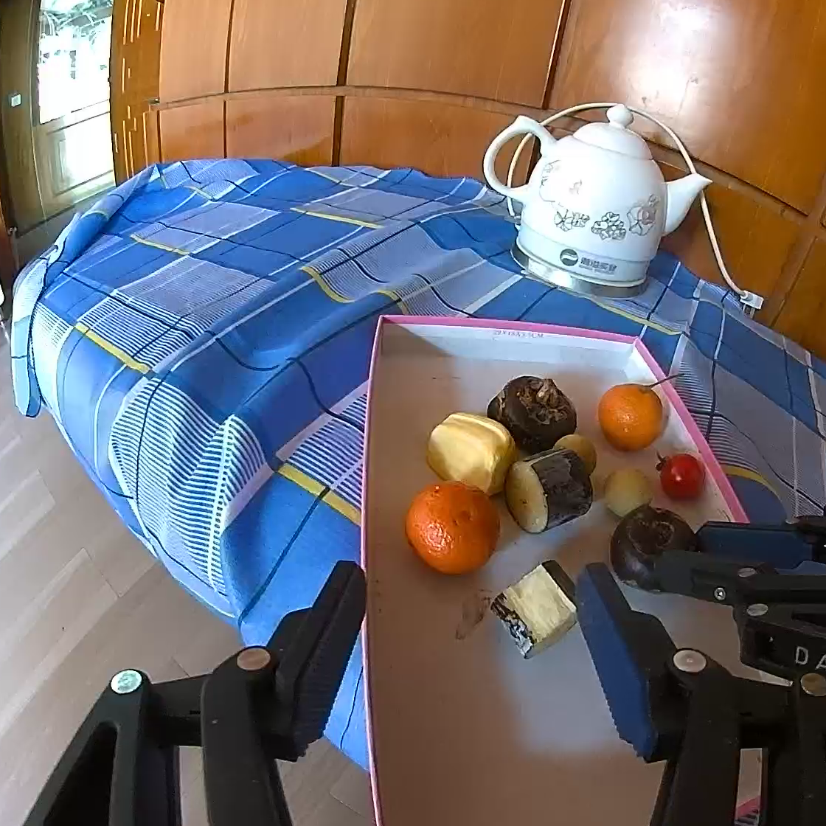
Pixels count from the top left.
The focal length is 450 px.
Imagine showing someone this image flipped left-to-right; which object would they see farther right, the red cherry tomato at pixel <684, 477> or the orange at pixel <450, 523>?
the orange
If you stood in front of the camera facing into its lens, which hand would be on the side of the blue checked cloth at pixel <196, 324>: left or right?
right
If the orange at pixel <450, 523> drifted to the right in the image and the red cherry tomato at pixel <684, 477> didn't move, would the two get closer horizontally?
yes
